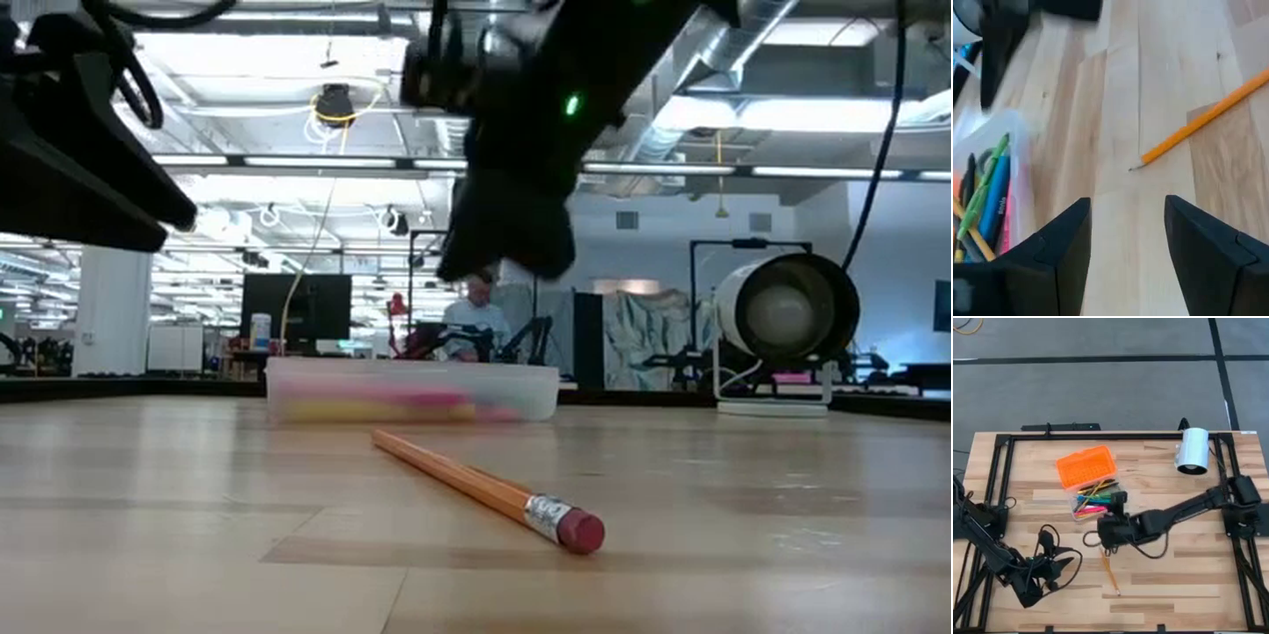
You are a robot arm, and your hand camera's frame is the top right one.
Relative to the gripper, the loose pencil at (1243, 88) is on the right.
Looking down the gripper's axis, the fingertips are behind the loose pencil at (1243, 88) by 118mm.
